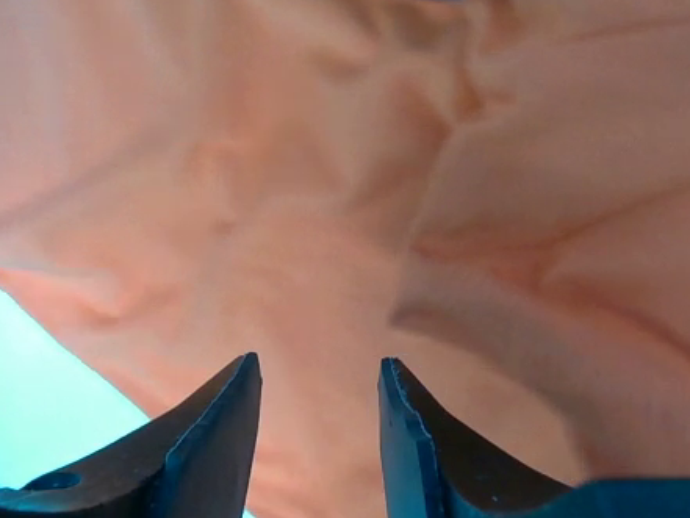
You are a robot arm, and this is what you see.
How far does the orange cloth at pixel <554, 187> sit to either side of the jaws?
56 mm to the right

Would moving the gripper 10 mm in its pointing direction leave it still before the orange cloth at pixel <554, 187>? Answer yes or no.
Yes

